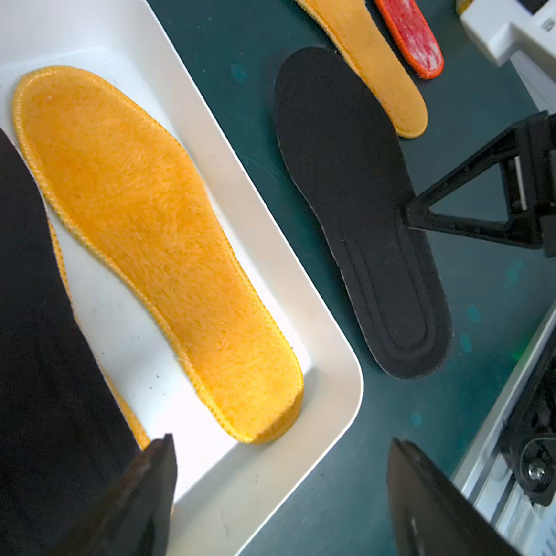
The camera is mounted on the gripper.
End to end, the black insole @ <335, 130> spans about 25.9 cm.
The depth of the black insole @ <335, 130> is 25.5 cm.
The physical width of the plush orange-yellow insole @ <118, 177> comes out to 6.3 cm.
